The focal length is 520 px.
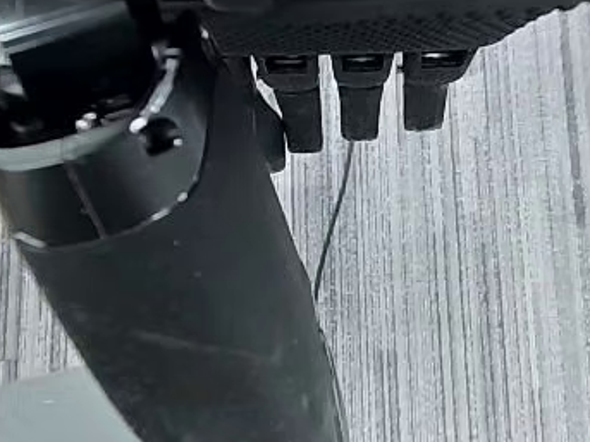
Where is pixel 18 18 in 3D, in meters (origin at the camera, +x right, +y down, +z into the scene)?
(-0.033, -0.024, 0.061)

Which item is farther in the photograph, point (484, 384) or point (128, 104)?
point (484, 384)

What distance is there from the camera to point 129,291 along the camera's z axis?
2.82 inches

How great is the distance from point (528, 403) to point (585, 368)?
6.0 cm

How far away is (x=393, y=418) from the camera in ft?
1.573

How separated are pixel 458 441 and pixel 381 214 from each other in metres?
0.214

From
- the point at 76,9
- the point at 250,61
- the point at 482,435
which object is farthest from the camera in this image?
the point at 482,435

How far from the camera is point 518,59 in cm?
49.0

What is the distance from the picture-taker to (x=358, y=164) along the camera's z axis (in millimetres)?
496

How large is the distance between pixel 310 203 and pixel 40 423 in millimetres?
343

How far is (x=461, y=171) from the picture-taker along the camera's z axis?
487 mm

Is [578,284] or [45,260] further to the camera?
[578,284]

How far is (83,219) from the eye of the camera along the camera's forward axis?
64 mm

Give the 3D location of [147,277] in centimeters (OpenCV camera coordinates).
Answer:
(-2.0, 0.7, 7.0)

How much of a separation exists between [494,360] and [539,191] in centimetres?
16.1

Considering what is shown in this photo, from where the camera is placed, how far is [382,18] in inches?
2.49

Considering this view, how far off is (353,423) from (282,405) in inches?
16.54

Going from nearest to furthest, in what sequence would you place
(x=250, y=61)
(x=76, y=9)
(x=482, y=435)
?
(x=76, y=9) → (x=250, y=61) → (x=482, y=435)

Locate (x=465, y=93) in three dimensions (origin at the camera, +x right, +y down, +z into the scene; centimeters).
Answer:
(16.6, -12.4, 49.2)

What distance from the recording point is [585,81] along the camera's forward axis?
1.584 feet

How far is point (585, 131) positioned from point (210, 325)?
1.656ft

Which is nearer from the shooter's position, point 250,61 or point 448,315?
point 250,61

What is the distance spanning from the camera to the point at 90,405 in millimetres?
195
